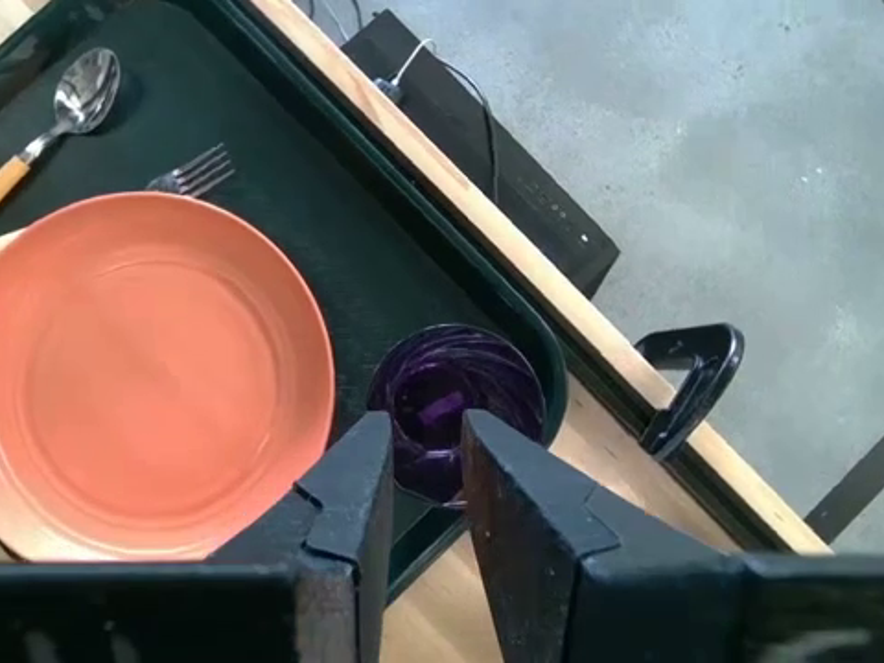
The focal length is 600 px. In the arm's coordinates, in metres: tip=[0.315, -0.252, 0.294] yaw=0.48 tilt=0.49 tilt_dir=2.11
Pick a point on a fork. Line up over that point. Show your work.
Fork: at (190, 181)
Going straight down, the gripper lands at: (409, 416)
Offset right in the image ≈ -0.151 m
Offset up in the image ≈ 0.162 m
Image right, in the arm's axes = (cos(yaw), sin(yaw)) = (cos(0.48), sin(0.48)) = (0.887, 0.462)
Image up, in the arm's axes = (-sin(yaw), cos(yaw)) = (-0.462, 0.887)
Move = offset right · image right + offset up · image up = -0.151 · (0.887, 0.462) + 0.162 · (-0.462, 0.887) = (-0.209, 0.074) m
Target = tip + move = (0.315, -0.252) + (-0.209, 0.074) = (0.106, -0.178) m
Distance to move = √((-0.209)² + 0.074²) = 0.222 m
Already lined up (within 0.02 m)? 0.222 ≥ 0.02, so no
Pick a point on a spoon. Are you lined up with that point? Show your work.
Spoon: at (89, 85)
Going straight down, the gripper lands at: (409, 416)
Offset right in the image ≈ -0.218 m
Offset up in the image ≈ 0.224 m
Image right, in the arm's axes = (cos(yaw), sin(yaw)) = (cos(0.48), sin(0.48)) = (0.887, 0.462)
Image up, in the arm's axes = (-sin(yaw), cos(yaw)) = (-0.462, 0.887)
Move = offset right · image right + offset up · image up = -0.218 · (0.887, 0.462) + 0.224 · (-0.462, 0.887) = (-0.297, 0.098) m
Target = tip + move = (0.315, -0.252) + (-0.297, 0.098) = (0.018, -0.154) m
Distance to move = √((-0.297)² + 0.098²) = 0.313 m
Lined up (within 0.02 m)? 0.313 ≥ 0.02, so no
